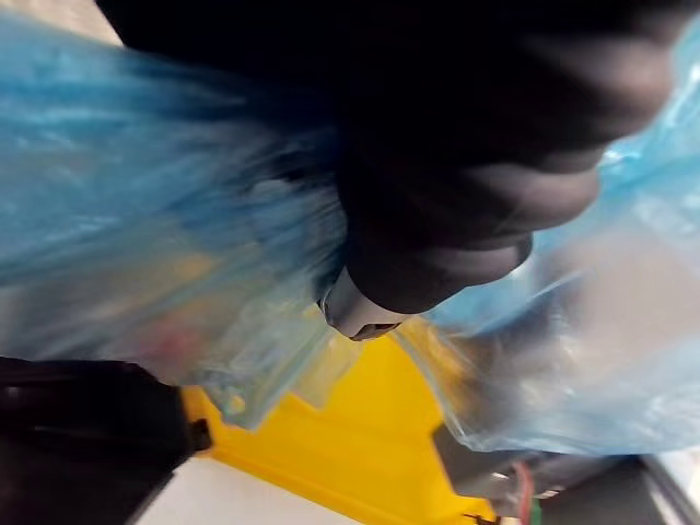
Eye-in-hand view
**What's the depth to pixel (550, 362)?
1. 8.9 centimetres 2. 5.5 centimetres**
1

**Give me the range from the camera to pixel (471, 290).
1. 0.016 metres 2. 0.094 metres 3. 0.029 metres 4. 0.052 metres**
2

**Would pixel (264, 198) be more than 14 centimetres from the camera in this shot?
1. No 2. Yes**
1

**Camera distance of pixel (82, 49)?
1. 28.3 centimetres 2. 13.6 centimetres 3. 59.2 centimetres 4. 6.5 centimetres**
4

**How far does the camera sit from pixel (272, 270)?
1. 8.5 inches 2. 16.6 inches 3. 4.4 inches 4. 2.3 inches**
3

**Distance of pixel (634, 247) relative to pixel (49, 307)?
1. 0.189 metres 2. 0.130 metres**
1

